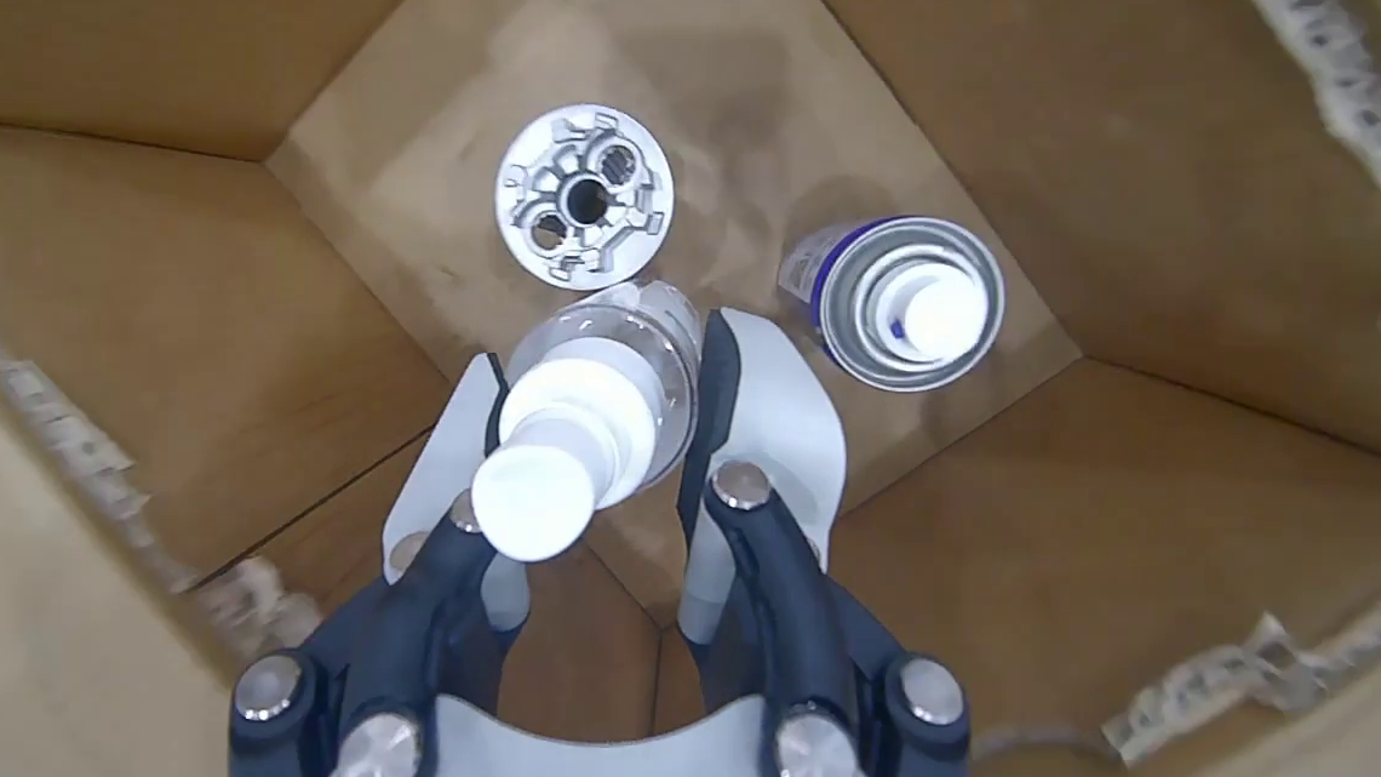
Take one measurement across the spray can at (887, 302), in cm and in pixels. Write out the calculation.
Real size ≈ 4.6 cm
Edges: (825, 348), (977, 238)
Size in pixels = √((977 - 825)² + (348 - 238)²) = 188 px
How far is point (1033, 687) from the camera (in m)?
0.132
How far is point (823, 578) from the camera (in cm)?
7.8
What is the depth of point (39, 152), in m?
0.160
